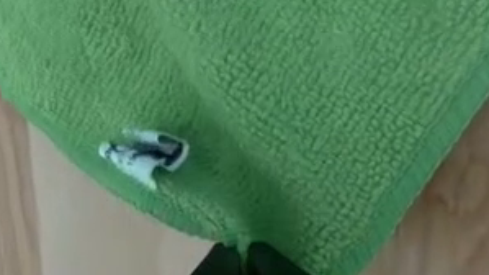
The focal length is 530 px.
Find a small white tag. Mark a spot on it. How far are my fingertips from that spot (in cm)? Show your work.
Where the fingertips would meet: at (238, 267), depth: about 11.0 cm
Small white tag: at (146, 156), depth: about 13.0 cm
Ahead = object depth - fingertip depth = 13.0 - 11.0 = 2.0 cm
Right of the fingertips: about -2.1 cm
Down from the fingertips: about -2.4 cm
Straight-line distance = sqrt(ahead^2 + right^2 + down^2) = sqrt(2.0^2 + (-2.1)^2 + (-2.4)^2) = 3.8 cm
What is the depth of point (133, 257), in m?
0.155
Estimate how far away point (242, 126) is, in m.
0.121
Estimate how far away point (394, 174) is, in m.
0.112
